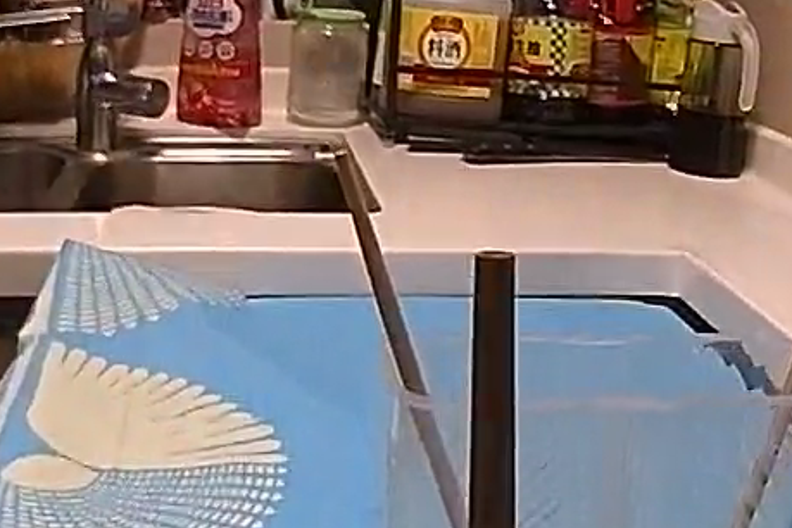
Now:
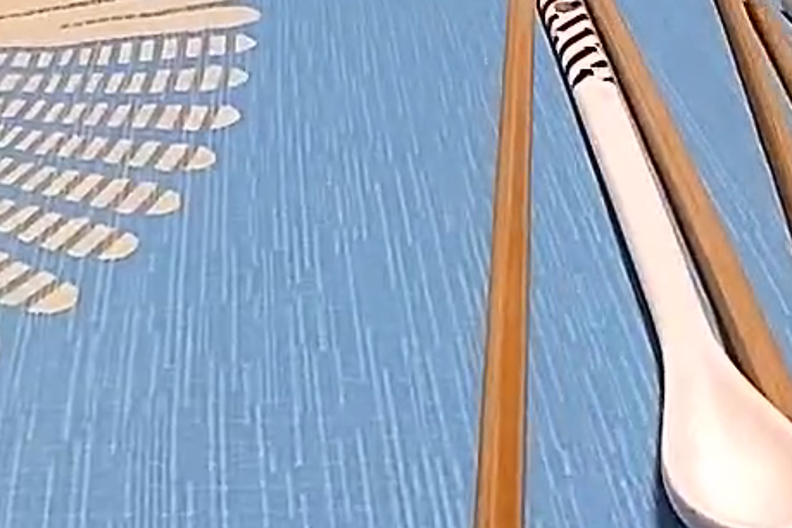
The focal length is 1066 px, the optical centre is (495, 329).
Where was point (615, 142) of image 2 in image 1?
out of view
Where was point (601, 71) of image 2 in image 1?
out of view
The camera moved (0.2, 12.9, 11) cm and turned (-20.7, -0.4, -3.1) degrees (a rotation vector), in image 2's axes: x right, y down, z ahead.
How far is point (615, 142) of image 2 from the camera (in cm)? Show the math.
Match in image 1: out of view, so can't triangulate
Depth by eye ≈ 21.0 cm
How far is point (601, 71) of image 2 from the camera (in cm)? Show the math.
Match in image 1: out of view, so can't triangulate
Depth by eye ≈ 23.4 cm
